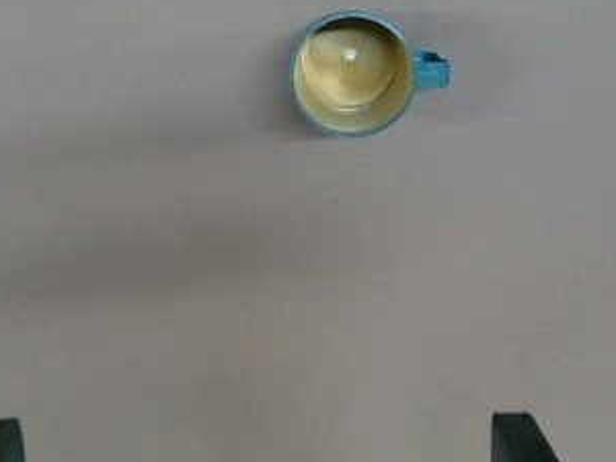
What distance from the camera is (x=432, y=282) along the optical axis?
651mm

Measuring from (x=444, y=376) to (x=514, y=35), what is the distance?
0.28 metres

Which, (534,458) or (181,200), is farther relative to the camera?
(181,200)

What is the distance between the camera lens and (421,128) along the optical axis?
0.61 meters

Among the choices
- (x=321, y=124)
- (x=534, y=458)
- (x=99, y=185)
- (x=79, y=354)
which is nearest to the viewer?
(x=534, y=458)

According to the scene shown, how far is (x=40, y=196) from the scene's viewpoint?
63.7 cm

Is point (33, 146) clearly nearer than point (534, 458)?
No

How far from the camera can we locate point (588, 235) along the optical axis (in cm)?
63.4

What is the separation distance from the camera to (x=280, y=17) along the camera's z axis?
1.926 ft

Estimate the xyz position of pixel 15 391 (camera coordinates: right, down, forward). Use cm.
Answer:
(-24.9, 13.5, 69.3)

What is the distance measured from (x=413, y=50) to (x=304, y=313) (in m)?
0.23

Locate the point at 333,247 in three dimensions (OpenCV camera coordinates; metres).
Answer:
(0.021, 0.012, 0.644)

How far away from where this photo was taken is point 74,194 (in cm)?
63.6

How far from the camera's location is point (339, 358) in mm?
675

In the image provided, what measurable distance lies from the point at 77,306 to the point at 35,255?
0.05m

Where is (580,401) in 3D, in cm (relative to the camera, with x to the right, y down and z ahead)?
(22.7, 14.1, 68.0)

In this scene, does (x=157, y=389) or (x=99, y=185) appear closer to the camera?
(x=99, y=185)

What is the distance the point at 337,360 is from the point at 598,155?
26.8 centimetres

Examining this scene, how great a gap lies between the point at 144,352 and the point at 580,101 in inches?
15.96

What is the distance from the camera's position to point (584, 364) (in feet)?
2.20

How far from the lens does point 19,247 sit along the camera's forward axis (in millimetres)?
652

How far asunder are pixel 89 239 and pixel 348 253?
0.687 ft

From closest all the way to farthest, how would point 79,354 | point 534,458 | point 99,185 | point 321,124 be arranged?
1. point 534,458
2. point 321,124
3. point 99,185
4. point 79,354
